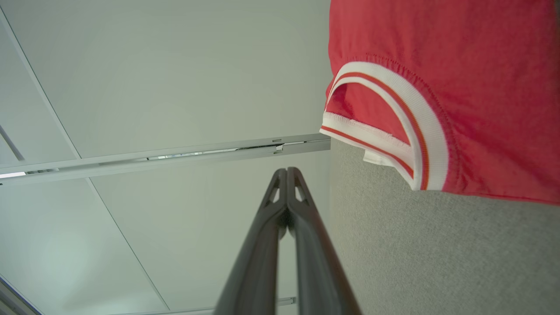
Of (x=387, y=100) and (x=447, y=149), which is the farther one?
(x=387, y=100)

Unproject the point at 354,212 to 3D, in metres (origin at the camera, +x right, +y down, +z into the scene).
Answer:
(0.122, 0.093, 0.351)

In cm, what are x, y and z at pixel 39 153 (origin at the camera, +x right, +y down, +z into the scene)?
(-92.9, -0.9, 78.9)

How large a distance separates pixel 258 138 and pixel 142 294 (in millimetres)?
1195

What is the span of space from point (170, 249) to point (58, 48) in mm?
916

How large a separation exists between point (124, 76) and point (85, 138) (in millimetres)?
305

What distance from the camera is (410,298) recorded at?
223 mm

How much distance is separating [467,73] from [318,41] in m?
0.654

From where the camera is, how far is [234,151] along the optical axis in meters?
0.832

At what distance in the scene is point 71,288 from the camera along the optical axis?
1086 millimetres

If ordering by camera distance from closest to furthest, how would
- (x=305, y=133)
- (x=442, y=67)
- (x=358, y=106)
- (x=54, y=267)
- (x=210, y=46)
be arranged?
1. (x=442, y=67)
2. (x=358, y=106)
3. (x=210, y=46)
4. (x=305, y=133)
5. (x=54, y=267)

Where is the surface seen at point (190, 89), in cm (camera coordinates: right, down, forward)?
(-30.2, -22.3, 72.5)

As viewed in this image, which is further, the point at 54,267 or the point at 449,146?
the point at 54,267

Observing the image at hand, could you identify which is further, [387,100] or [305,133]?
[305,133]

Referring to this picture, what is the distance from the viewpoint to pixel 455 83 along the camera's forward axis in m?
0.115

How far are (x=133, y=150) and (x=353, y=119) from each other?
0.875 metres

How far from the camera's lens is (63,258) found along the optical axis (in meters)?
1.032

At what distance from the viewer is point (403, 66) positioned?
13.5 centimetres

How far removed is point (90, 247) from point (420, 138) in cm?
143.9

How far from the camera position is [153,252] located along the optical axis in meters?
1.057

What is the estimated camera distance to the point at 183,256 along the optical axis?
42.50 inches

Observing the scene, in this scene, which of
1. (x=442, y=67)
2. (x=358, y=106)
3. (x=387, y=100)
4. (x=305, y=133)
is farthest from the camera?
(x=305, y=133)

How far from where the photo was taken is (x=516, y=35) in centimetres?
9.2
